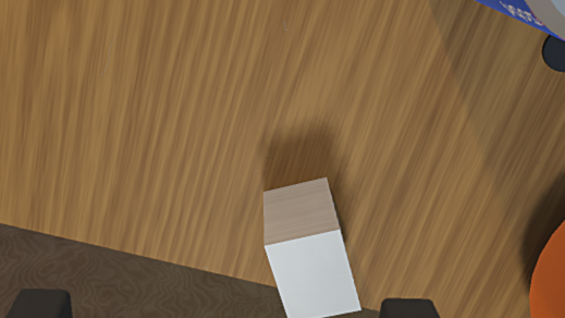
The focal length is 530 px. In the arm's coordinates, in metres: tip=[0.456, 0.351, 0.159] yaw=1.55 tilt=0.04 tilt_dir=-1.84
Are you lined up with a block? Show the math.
Block: at (308, 252)
Where the gripper would land: (245, 59)
Offset right in the image ≈ 0.033 m
Offset up in the image ≈ -0.076 m
Image right, in the arm's axes = (cos(yaw), sin(yaw)) = (cos(1.55), sin(1.55)) = (0.021, 1.000)
Image up, in the arm's axes = (-sin(yaw), cos(yaw)) = (-1.000, 0.021)
Move = offset right * image right + offset up * image up = 0.033 * (0.021, 1.000) + (-0.076) * (-1.000, 0.021) = (0.077, 0.031) m
New position = tip + move = (0.456, 0.351) + (0.077, 0.031) = (0.533, 0.382) m
Distance to move = sqrt(0.077^2 + 0.031^2) = 0.083 m
Lined up (within 0.02 m)? 0.083 >= 0.02, so no
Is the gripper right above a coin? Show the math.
Coin: at (564, 54)
Where the gripper would land: (245, 59)
Offset right in the image ≈ 0.151 m
Offset up in the image ≈ 0.007 m
Image right, in the arm's axes = (cos(yaw), sin(yaw)) = (cos(1.55), sin(1.55)) = (0.021, 1.000)
Image up, in the arm's axes = (-sin(yaw), cos(yaw)) = (-1.000, 0.021)
Move = offset right * image right + offset up * image up = 0.151 * (0.021, 1.000) + 0.007 * (-1.000, 0.021) = (-0.004, 0.151) m
New position = tip + move = (0.456, 0.351) + (-0.004, 0.151) = (0.452, 0.502) m
Distance to move = sqrt((-0.004)^2 + 0.151^2) = 0.151 m
Lined up (within 0.02 m)? 0.151 >= 0.02, so no
